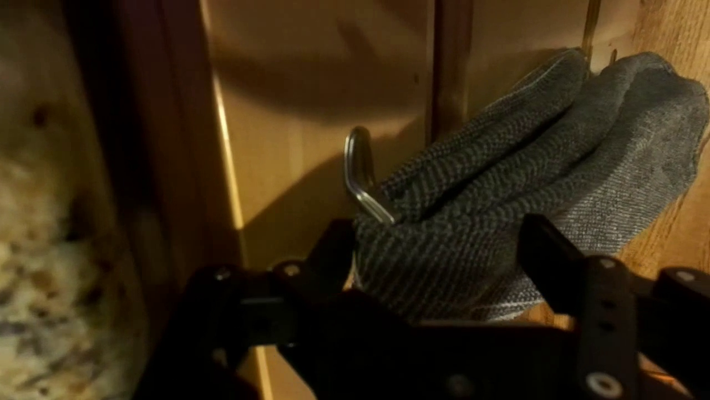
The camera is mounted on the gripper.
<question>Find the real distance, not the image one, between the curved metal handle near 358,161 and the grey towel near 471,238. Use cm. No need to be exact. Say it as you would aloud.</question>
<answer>Five centimetres.</answer>
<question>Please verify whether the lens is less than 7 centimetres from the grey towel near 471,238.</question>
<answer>No.</answer>
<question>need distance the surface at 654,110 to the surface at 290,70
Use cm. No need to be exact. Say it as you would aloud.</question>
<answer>Thirty centimetres.</answer>
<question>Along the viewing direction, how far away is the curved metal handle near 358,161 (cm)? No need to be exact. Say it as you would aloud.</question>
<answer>Sixteen centimetres.</answer>
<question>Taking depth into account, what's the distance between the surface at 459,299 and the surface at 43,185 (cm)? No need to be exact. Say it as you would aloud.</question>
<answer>Fourteen centimetres.</answer>
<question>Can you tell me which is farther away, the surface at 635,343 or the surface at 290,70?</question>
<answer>The surface at 290,70.</answer>
